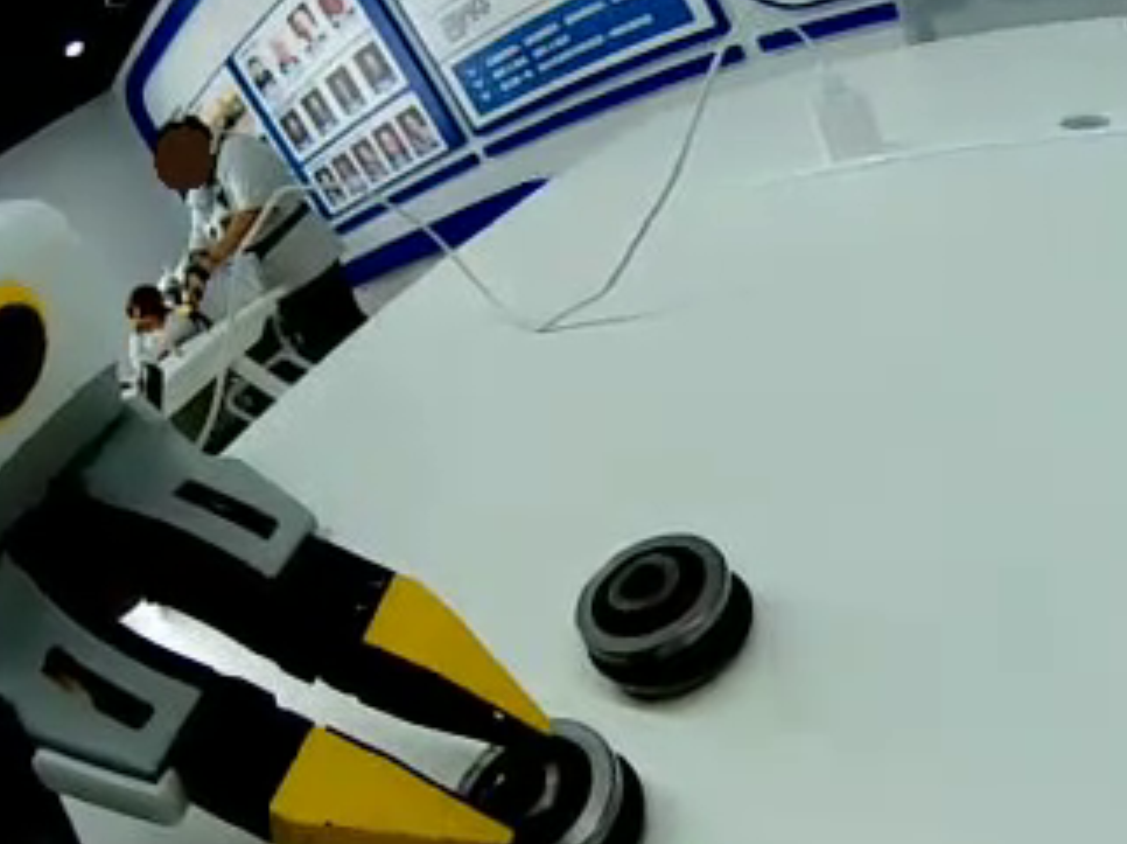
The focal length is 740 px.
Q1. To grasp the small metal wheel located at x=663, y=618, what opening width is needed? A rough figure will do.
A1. 4 centimetres

